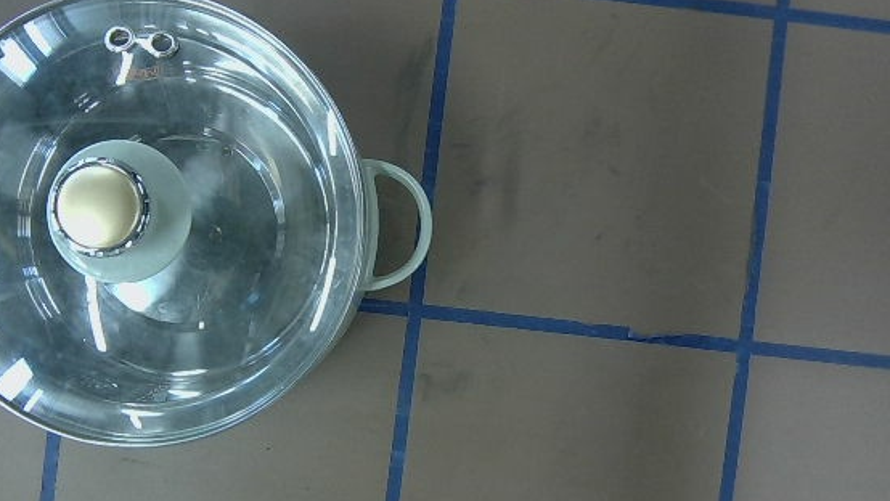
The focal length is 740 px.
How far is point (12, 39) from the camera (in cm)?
38.6
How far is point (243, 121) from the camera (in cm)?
45.5
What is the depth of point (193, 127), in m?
0.46
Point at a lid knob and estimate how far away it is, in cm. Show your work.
Position in the image: (98, 201)
Opposite edges: (57, 221), (142, 192)
Apparent size = √((142 - 57)² + (221 - 192)²) = 90 px
Physical size ≈ 3.9 cm
Distance = focal length × physical size / apparent size = 740 × 3.9 / 90 = 32.1 cm
